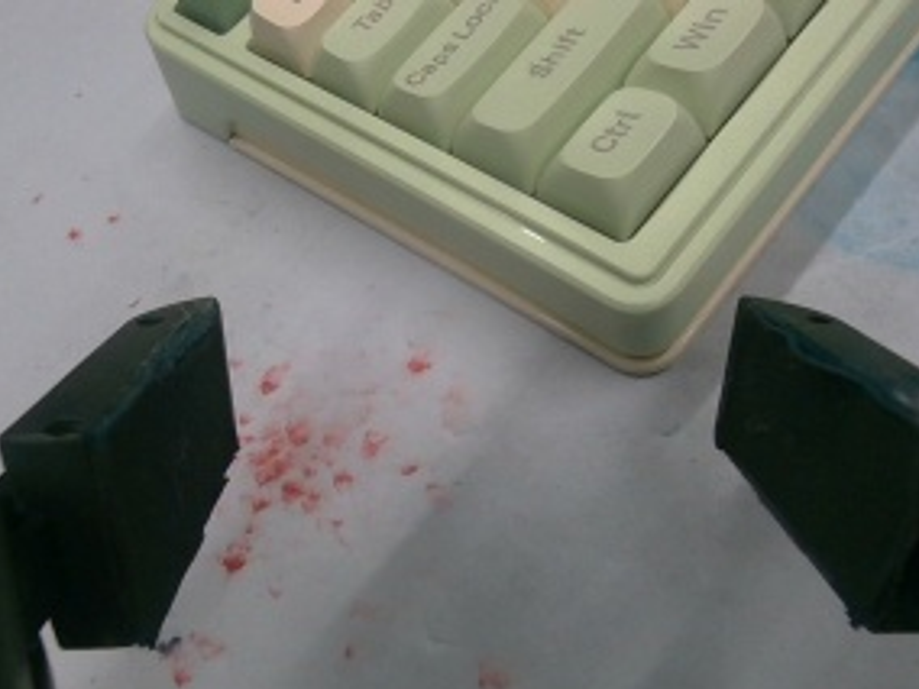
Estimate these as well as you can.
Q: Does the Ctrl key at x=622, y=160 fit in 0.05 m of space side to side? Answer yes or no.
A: Yes
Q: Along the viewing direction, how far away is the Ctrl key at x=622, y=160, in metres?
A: 0.106
